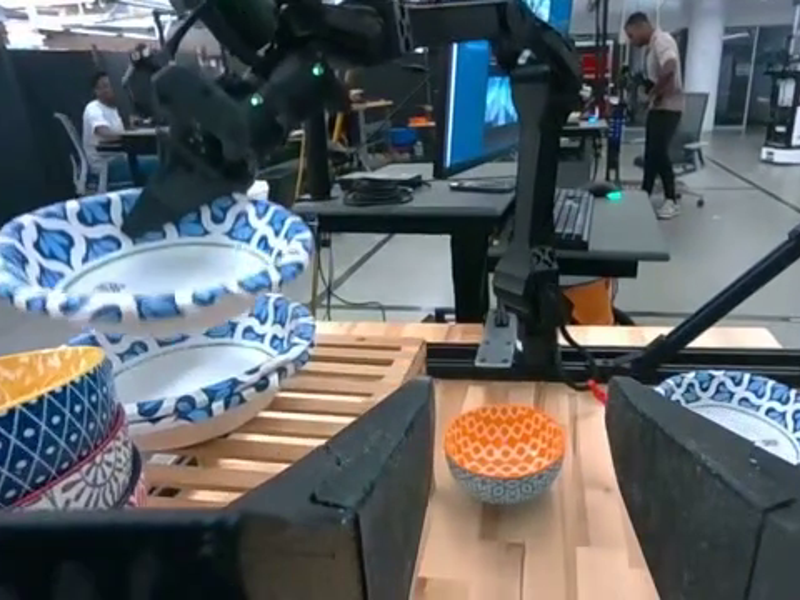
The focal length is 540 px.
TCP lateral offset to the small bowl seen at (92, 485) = left 16.0 cm
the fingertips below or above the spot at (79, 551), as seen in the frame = above
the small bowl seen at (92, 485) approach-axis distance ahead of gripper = 7.6 cm
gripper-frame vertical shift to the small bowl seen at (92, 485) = down 8.3 cm
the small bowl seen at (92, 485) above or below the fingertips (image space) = below
